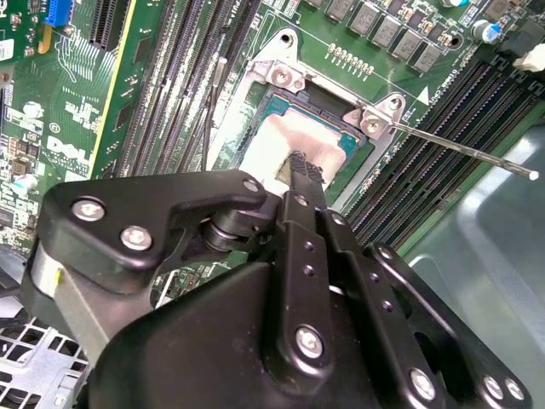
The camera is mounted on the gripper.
Check whether the spot at (x=512, y=91) lies at a greater depth than the spot at (x=524, y=43).
=> Yes.
Check whether the spot at (x=106, y=382) lies at a greater depth than the spot at (x=362, y=356).
=> No.
Check whether the spot at (x=415, y=182) lies at a greater depth than the spot at (x=158, y=198).
=> Yes.
I'd like the distance from the camera to the spot at (x=146, y=223). Use inches.
=> 2.9 inches.
How far off is the spot at (x=146, y=223) from the spot at (x=362, y=356) (inches)?
=> 2.2 inches.
Distance between the spot at (x=106, y=382) and the spot at (x=415, y=182) please
Use inches.
=> 6.2 inches.
